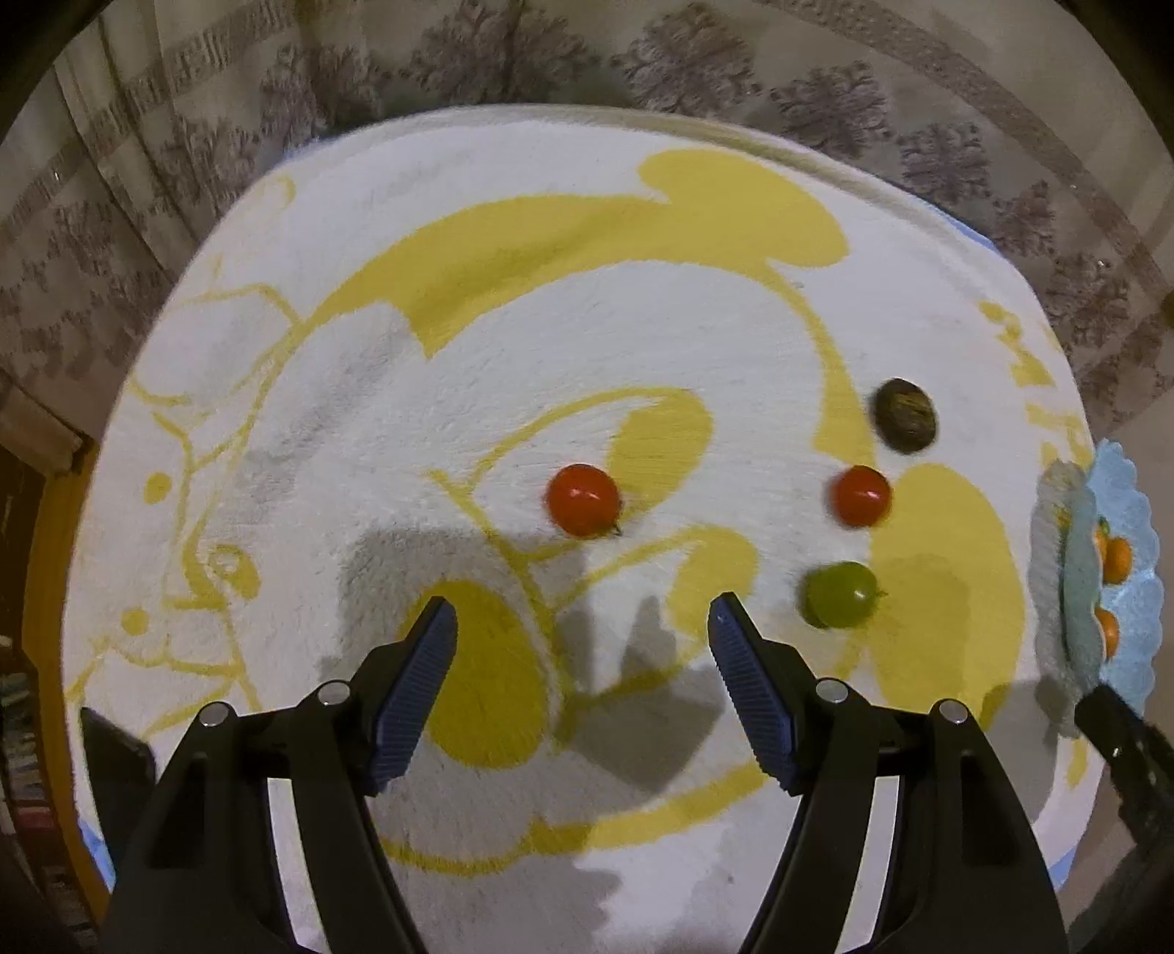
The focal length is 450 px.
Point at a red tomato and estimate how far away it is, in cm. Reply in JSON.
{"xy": [585, 505], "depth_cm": 15.9}
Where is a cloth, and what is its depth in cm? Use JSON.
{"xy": [442, 310], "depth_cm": 19.9}
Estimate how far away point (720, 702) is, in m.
0.155
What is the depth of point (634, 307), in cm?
21.0
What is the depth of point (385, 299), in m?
0.197
